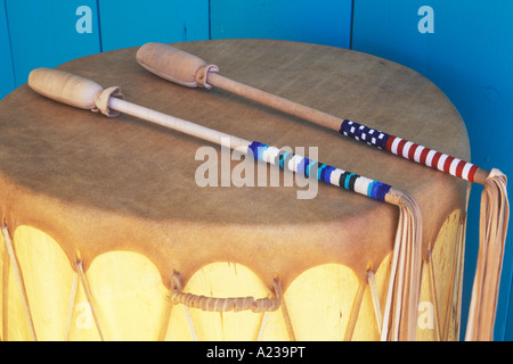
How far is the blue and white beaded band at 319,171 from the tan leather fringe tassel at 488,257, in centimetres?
roughly 17.7 cm
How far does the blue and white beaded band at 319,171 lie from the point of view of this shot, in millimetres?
Estimated at 1014 mm.
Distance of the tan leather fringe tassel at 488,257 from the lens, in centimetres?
Looks like 101.4 cm.
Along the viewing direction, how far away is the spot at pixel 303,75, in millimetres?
About 1246 mm.
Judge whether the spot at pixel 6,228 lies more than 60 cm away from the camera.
yes
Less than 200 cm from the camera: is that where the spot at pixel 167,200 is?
yes
